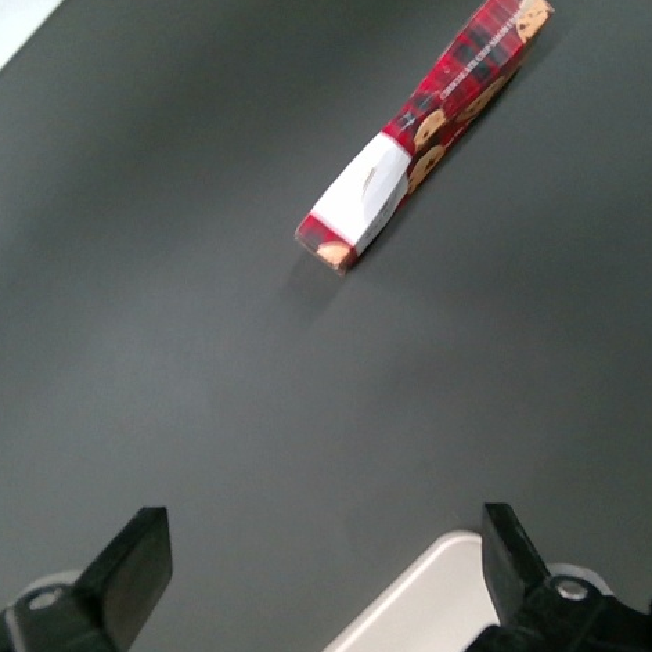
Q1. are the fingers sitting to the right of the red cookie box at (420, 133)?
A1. No

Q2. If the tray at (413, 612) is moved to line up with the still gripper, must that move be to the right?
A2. No

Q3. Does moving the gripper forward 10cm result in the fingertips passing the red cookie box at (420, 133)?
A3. No

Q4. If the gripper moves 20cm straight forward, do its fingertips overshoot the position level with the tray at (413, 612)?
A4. No

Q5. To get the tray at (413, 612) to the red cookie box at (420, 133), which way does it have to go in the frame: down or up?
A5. Up

